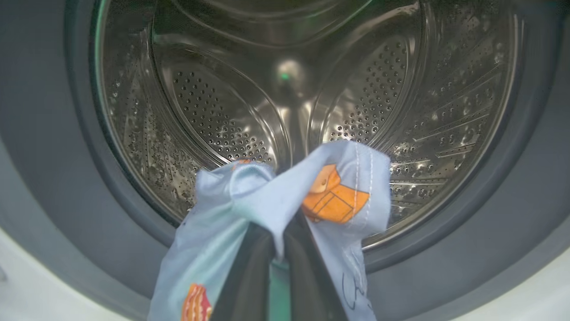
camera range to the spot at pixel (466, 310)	14.4cm
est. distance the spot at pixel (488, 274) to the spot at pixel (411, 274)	5.3cm
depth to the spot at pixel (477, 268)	14.9cm
